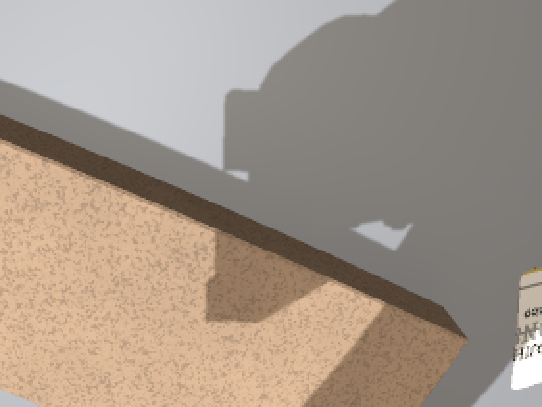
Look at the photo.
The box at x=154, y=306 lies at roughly 138 mm from the camera.
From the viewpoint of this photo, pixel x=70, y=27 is 137 mm away.
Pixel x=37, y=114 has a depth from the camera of 143 mm.
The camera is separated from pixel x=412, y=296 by 166 mm.
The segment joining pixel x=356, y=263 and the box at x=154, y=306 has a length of 66 mm.
